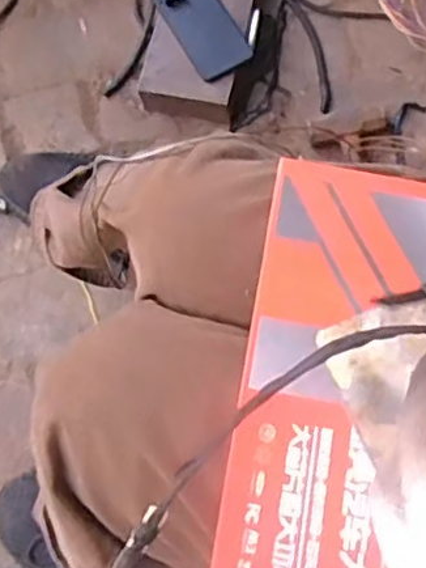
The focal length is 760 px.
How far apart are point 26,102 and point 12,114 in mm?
24

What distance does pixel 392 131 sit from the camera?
93.8 cm

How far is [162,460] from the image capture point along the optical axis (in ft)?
1.350

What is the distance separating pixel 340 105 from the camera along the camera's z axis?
0.948m

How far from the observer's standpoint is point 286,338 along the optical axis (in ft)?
1.212

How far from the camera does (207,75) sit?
2.976ft

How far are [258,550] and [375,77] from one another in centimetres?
74.8

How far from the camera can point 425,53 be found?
960 millimetres

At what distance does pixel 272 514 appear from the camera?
0.354 m

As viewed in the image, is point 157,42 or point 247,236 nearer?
point 247,236

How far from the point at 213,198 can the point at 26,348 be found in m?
0.540

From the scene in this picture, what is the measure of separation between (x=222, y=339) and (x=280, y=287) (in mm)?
75

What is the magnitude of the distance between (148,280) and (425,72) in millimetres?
630

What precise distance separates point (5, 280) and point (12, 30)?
1.090 feet

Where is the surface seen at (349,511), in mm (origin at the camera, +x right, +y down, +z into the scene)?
(62, 100, 354)

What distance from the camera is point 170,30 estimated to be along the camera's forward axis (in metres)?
0.916

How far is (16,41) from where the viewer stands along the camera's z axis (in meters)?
0.991

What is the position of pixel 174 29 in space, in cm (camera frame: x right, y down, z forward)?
(-4.9, -31.6, 91.6)

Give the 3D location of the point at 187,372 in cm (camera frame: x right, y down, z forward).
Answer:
(-1.3, 4.6, 42.1)
